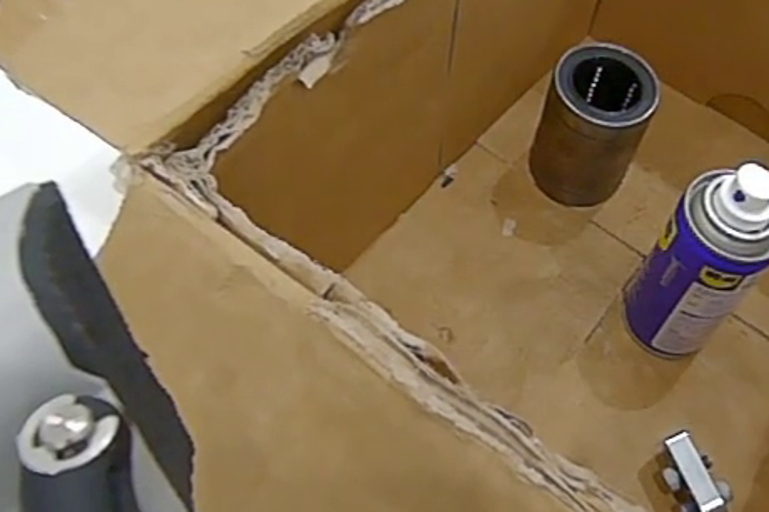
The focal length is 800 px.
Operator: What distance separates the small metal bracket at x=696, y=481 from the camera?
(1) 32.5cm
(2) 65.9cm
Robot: 1
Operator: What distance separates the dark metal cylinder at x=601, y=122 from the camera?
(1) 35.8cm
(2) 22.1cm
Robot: 1
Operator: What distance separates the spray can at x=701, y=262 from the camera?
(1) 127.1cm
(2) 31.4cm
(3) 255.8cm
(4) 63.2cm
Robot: 2
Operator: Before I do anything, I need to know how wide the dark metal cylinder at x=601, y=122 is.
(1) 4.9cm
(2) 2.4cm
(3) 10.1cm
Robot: 1
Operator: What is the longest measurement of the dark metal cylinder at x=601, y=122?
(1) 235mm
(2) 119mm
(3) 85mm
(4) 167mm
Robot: 3
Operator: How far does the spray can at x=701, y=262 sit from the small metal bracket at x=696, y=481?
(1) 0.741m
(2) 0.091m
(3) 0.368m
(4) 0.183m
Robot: 2
